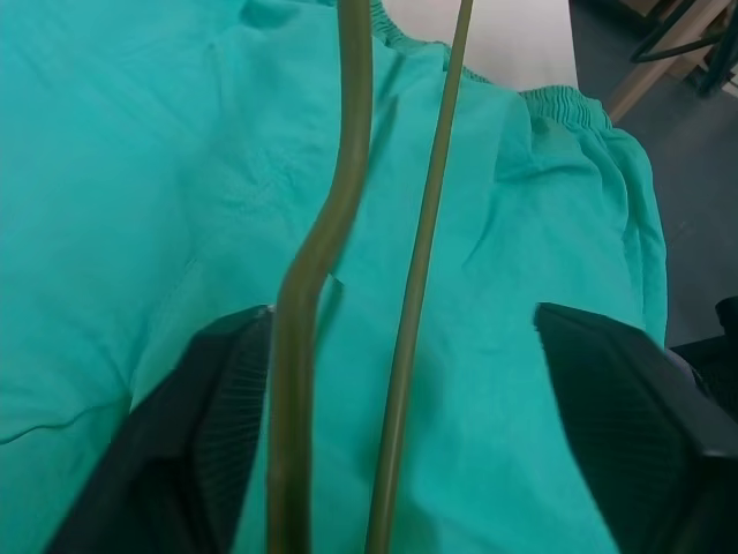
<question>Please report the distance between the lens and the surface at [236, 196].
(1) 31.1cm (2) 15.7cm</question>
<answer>2</answer>
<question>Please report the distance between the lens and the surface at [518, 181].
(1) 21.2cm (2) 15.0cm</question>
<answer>1</answer>
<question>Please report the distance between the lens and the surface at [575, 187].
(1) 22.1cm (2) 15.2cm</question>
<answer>1</answer>
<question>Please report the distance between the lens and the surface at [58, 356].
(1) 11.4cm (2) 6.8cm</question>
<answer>1</answer>
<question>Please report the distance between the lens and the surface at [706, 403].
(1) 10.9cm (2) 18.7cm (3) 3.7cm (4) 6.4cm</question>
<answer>4</answer>
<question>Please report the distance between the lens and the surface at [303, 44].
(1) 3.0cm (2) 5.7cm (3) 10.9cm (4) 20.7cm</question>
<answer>4</answer>
